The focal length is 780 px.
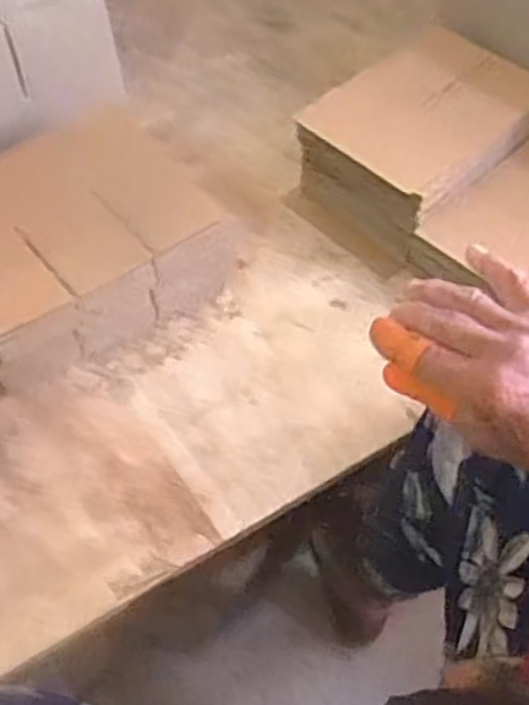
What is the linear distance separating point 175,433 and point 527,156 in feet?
1.35

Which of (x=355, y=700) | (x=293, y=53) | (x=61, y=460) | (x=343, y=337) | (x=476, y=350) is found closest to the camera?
(x=476, y=350)

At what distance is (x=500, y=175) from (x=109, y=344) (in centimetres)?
38.5

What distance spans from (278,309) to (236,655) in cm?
40.5

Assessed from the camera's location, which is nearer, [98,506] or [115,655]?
[98,506]

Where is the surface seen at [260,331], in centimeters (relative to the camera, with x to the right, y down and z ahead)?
(-0.4, -1.5, 74.4)

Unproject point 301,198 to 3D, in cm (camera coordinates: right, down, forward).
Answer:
(3.6, -14.2, 82.8)

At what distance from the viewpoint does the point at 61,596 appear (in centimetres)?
57.5

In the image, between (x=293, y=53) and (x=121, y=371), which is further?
(x=293, y=53)

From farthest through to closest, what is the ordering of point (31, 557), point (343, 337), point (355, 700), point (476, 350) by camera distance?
point (355, 700) → point (343, 337) → point (31, 557) → point (476, 350)

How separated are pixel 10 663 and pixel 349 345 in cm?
40.3

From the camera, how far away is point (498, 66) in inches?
33.01

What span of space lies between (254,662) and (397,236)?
1.598 feet

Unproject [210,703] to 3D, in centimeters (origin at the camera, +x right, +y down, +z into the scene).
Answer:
(-6.3, 40.1, 83.7)

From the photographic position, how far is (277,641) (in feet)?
2.85

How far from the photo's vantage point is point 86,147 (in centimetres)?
80.7

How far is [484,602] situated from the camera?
1.675ft

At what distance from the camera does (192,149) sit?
899 mm

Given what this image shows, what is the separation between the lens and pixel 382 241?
2.622 feet

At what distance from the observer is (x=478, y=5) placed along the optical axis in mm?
875

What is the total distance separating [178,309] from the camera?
29.68 inches

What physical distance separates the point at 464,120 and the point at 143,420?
407mm
